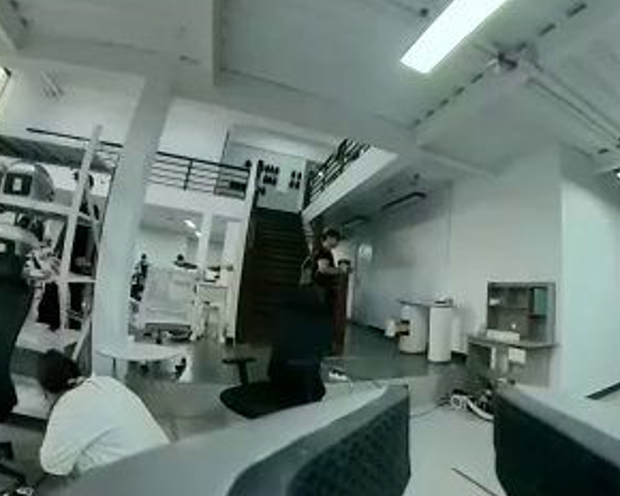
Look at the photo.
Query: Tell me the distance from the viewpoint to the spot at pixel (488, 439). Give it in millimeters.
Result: 2078
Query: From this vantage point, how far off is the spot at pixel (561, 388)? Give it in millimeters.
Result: 2255
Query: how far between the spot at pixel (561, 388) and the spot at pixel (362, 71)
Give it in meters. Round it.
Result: 3.40
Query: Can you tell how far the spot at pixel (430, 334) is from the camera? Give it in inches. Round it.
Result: 149
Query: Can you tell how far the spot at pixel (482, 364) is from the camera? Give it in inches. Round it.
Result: 122
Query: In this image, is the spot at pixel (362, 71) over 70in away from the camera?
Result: yes
